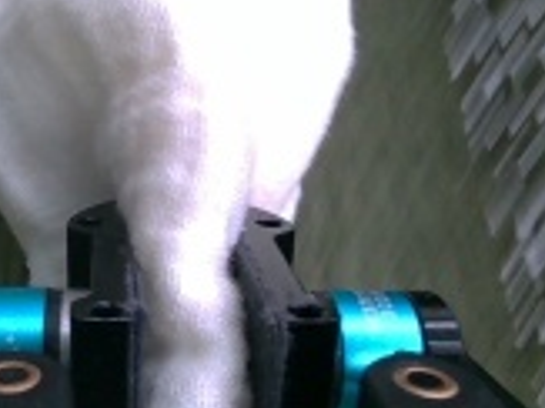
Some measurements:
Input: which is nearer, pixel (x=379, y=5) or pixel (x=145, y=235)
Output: pixel (x=145, y=235)
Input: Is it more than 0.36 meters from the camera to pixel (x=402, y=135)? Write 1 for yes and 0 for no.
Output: 0
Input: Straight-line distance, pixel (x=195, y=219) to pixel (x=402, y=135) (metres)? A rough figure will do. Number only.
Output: 0.13
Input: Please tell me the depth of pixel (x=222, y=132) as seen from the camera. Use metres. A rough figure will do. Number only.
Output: 0.10
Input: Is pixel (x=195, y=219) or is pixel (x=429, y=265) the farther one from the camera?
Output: pixel (x=429, y=265)
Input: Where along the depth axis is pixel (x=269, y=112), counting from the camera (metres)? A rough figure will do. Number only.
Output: 0.12
